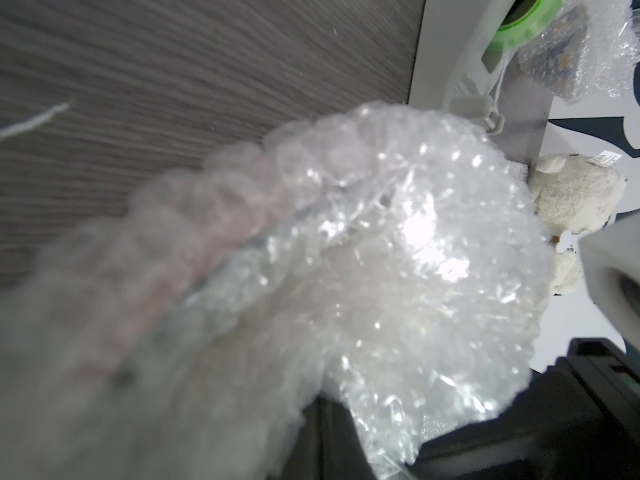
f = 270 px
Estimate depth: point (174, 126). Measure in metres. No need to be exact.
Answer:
About 0.08 m.
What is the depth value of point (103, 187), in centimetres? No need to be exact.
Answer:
About 7 cm.
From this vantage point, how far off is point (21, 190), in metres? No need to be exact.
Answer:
About 0.06 m.
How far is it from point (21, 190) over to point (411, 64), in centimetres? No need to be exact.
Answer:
About 18 cm.
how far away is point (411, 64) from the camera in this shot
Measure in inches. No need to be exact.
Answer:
About 6 in.
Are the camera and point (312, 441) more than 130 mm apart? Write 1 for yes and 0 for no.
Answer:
0
